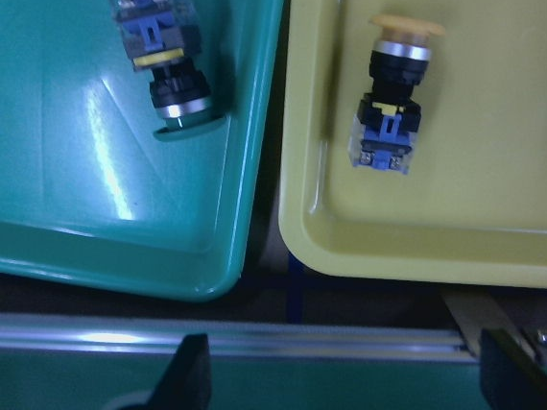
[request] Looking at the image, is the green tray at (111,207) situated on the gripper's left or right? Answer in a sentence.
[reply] In this image, the green tray at (111,207) sits on the gripper's left.
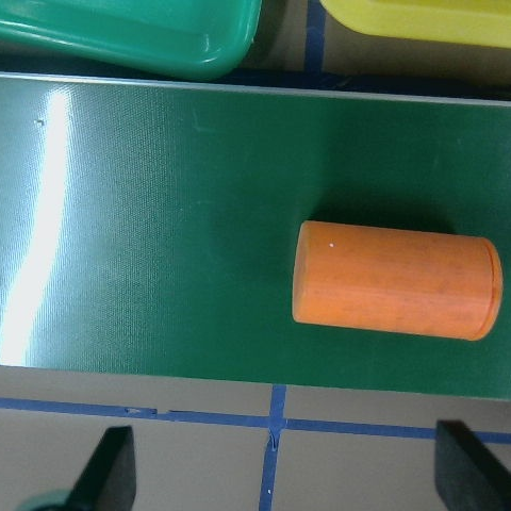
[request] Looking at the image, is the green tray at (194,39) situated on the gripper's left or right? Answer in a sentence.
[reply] In this image, the green tray at (194,39) sits on the gripper's left.
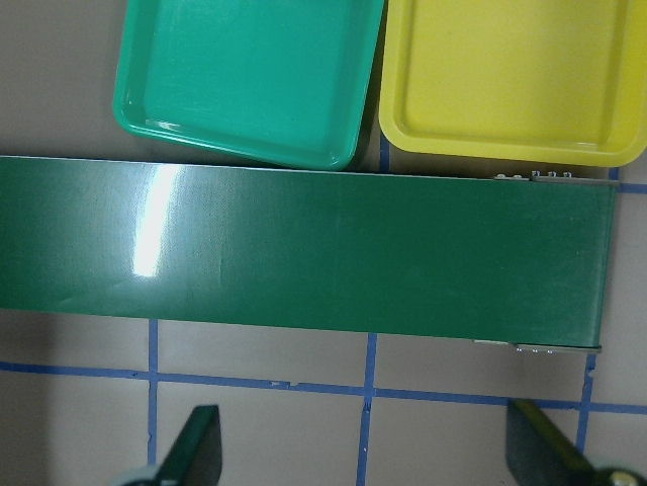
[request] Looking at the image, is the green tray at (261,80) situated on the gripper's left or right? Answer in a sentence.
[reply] In this image, the green tray at (261,80) sits on the gripper's left.
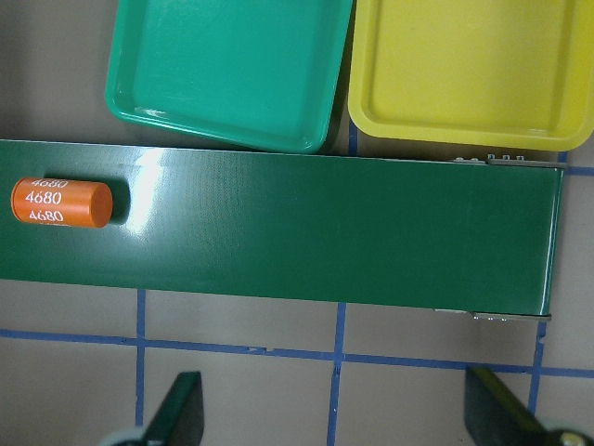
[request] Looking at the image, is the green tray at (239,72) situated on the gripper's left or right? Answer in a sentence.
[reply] In this image, the green tray at (239,72) sits on the gripper's left.
